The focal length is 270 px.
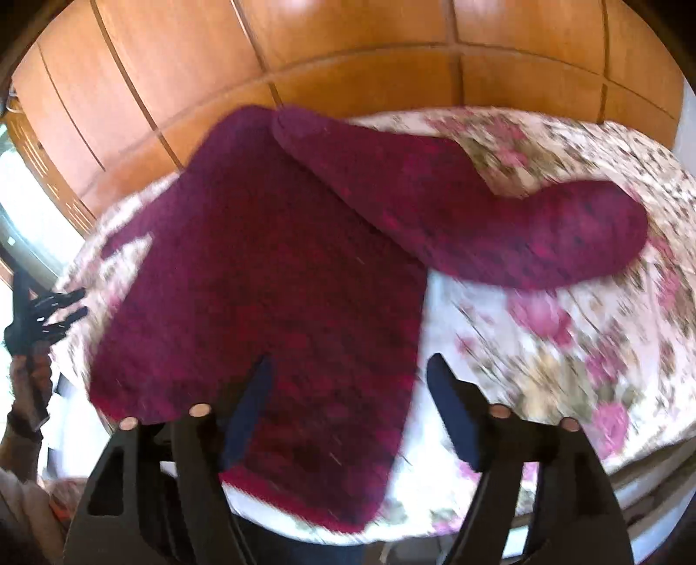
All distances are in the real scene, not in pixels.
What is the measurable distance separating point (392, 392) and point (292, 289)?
107 millimetres

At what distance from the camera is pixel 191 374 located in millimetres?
184

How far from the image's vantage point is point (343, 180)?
24.3cm

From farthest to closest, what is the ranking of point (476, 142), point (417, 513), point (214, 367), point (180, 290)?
point (476, 142) → point (180, 290) → point (214, 367) → point (417, 513)

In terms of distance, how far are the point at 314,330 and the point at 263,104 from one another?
1.764 ft

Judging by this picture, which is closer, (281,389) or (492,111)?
(281,389)

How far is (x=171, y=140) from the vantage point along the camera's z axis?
20.37 inches

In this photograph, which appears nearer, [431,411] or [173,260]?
[431,411]

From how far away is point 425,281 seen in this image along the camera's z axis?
18.2 cm

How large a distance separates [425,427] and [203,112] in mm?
711

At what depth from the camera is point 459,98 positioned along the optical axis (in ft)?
1.309

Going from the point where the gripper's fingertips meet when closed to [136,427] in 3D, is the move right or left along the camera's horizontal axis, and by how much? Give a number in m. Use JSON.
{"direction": "left", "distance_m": 0.069}

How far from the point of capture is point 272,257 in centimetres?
22.6

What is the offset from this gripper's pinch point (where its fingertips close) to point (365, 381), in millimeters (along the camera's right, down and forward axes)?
(9, 16, 25)

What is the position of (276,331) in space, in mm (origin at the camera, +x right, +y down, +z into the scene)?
(-51, 28, 187)

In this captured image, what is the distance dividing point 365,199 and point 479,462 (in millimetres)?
217

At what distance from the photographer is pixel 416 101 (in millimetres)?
425

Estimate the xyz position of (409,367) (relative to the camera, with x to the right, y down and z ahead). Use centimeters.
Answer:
(3.8, 4.5, 15.5)

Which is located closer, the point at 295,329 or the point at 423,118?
the point at 295,329

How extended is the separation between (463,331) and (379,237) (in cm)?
9.9

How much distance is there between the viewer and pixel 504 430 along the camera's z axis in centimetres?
6.1

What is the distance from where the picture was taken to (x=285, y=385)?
16.2 centimetres

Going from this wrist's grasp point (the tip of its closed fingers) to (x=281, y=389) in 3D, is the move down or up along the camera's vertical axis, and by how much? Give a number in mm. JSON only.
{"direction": "down", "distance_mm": 26}

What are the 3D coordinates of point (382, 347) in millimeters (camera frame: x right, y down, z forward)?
(22, 34, 163)

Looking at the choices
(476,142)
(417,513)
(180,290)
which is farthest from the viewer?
(476,142)

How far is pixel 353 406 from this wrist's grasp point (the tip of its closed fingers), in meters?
0.035
